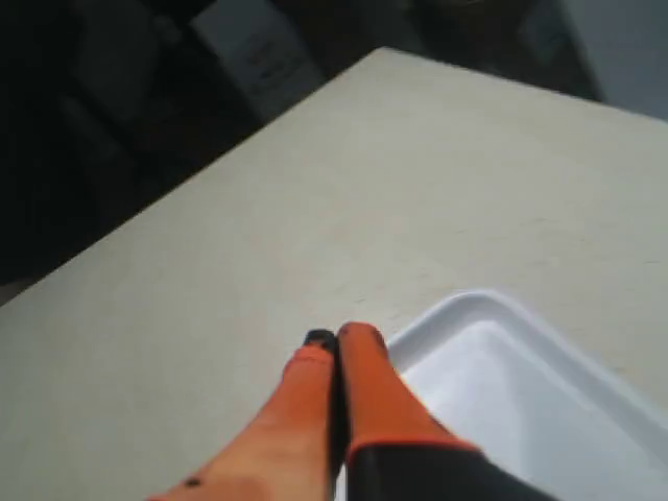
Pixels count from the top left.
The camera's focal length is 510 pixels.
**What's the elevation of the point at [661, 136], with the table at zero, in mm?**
0 mm.

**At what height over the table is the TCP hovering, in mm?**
159 mm.

